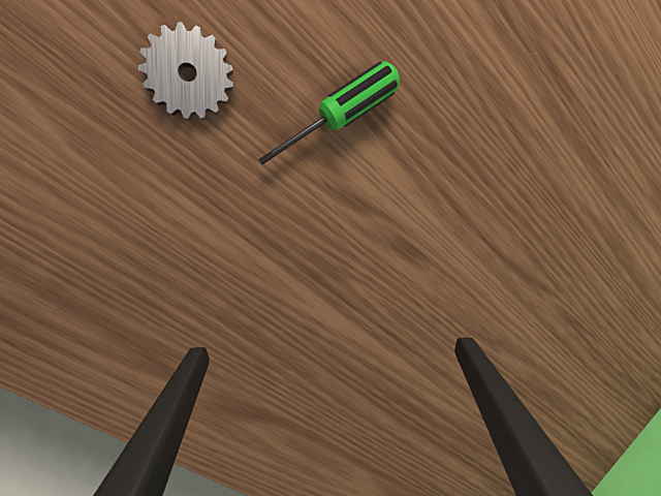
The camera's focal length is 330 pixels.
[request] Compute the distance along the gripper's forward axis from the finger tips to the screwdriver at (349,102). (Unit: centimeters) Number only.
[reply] 14.2
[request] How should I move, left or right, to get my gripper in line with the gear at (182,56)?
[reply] left
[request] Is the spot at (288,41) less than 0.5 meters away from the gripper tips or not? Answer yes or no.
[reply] Yes.
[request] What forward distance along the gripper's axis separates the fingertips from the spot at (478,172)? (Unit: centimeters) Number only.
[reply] 17.3
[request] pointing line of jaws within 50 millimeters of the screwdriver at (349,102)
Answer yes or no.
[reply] No.
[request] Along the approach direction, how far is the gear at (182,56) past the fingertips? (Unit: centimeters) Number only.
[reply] 14.1
